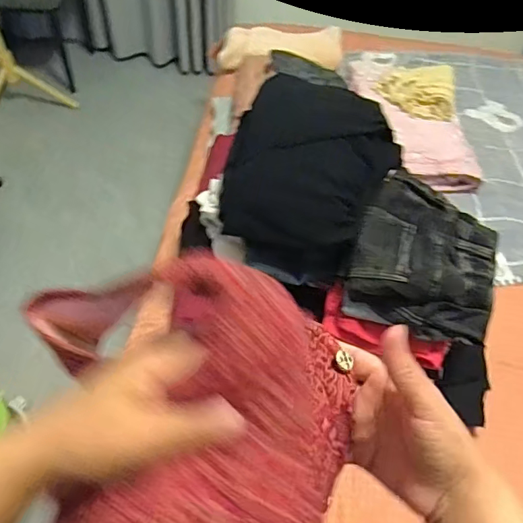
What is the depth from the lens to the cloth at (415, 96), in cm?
131.0
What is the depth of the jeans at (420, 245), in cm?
75.7
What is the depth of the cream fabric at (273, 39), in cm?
149.9
